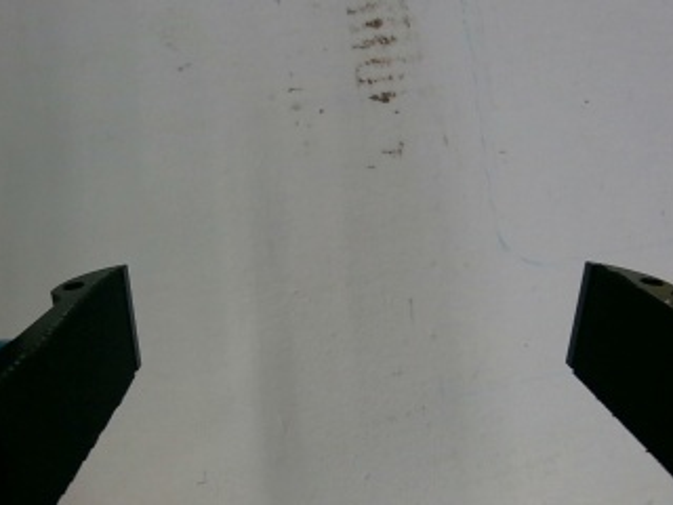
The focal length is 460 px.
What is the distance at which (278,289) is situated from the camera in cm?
26.6

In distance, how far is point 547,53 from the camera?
30.9 cm

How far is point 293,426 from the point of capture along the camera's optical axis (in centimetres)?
26.8

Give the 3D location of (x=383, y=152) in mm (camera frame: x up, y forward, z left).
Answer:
(61, 282, -28)

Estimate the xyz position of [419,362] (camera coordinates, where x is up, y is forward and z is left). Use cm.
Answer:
(-6.8, 28.6, -5.1)

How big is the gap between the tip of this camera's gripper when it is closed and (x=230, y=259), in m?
0.160

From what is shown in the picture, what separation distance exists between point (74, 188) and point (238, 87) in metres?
0.108

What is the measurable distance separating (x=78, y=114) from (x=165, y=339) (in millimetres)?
134

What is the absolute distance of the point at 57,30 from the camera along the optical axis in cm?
23.9

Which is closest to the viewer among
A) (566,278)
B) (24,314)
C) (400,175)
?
(24,314)

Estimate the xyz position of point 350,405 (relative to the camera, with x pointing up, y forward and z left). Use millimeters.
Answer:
(-92, 276, -8)

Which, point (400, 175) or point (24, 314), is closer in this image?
point (24, 314)

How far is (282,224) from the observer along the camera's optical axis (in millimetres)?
267

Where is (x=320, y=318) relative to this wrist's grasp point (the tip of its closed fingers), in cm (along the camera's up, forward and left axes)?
(-3.3, 15.9, 1.0)

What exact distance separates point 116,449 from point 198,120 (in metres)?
0.190

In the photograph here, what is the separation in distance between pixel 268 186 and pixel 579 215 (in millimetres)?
206

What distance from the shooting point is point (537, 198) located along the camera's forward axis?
0.306 metres

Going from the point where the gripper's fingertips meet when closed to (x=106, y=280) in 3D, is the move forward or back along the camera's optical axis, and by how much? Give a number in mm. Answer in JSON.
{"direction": "back", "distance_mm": 28}

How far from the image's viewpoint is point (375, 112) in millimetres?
281

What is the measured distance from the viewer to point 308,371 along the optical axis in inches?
10.63

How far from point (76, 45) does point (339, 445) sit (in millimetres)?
274

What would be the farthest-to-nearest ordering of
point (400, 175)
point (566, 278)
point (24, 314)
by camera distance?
point (566, 278), point (400, 175), point (24, 314)

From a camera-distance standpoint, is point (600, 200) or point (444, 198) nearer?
point (444, 198)

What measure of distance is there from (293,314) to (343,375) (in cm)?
4.8

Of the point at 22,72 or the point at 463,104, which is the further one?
the point at 463,104

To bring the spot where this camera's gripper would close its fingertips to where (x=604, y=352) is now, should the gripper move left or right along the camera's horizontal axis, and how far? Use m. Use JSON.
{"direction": "right", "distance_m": 0.052}

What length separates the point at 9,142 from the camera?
0.233 m
